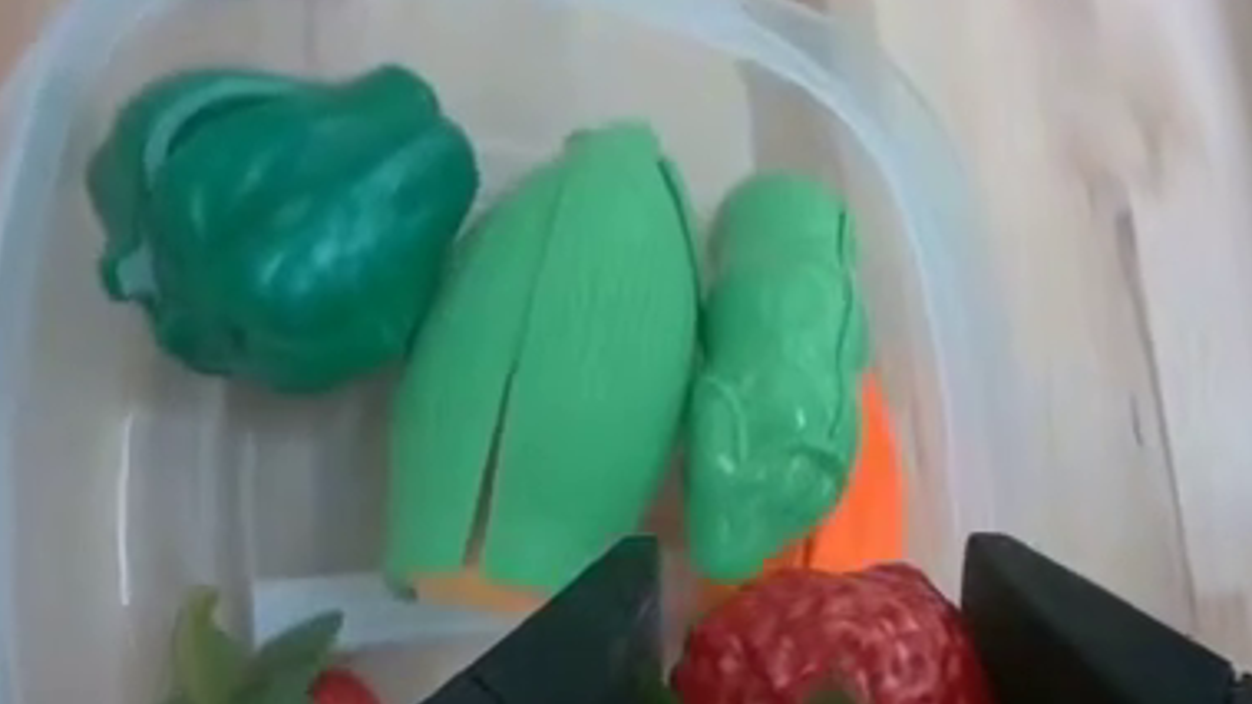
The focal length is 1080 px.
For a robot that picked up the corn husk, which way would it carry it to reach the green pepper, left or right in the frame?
left
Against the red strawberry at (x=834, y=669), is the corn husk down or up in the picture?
up
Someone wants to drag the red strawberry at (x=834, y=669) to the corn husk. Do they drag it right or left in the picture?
left
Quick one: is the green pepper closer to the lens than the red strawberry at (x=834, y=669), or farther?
farther
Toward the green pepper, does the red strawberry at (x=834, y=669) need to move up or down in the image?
up
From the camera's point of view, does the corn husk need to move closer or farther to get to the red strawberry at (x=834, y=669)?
closer
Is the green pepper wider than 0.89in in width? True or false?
true
